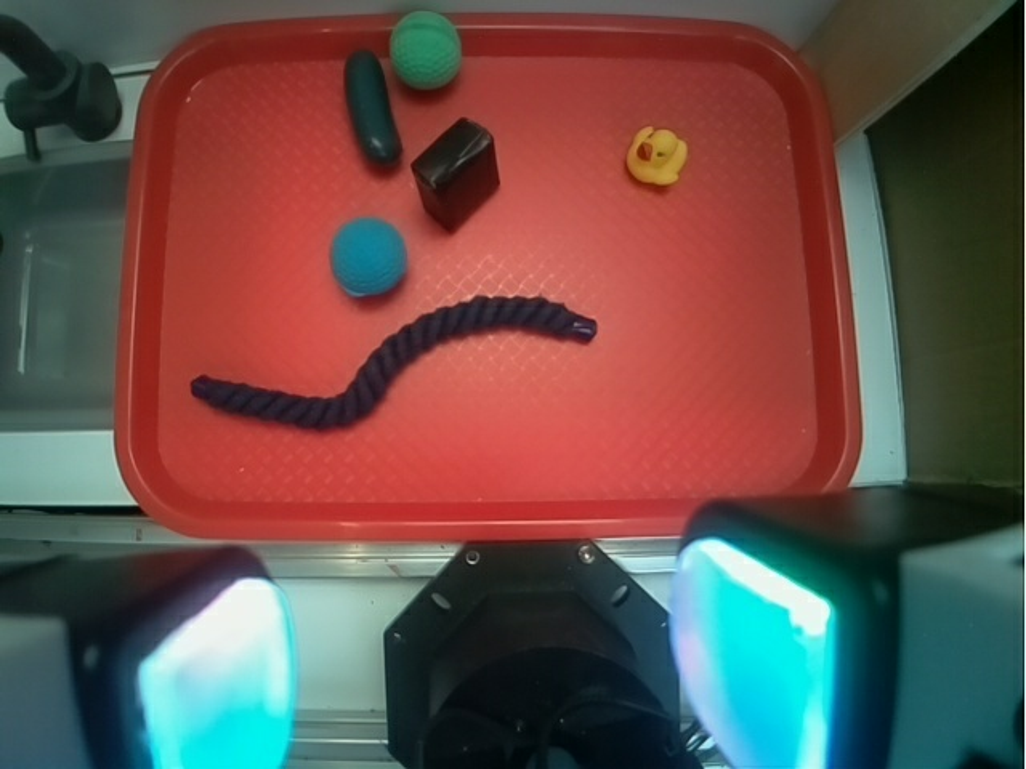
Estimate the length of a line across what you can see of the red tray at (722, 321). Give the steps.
Real span ≈ 41.0 cm
Opposite edges: (122, 277), (847, 277)
Span in pixels = 847 − 122 = 725 px
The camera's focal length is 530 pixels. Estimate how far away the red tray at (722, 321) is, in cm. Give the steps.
Distance from the camera = focal length × real span ÷ span in pixels = 530 × 41.0 ÷ 725 = 30.0 cm
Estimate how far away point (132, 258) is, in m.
0.284
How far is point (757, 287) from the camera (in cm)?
30.2
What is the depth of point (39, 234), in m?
0.299
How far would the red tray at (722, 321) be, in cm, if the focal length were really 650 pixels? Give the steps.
Distance from the camera = focal length × real span ÷ span in pixels = 650 × 41.0 ÷ 725 = 36.8 cm
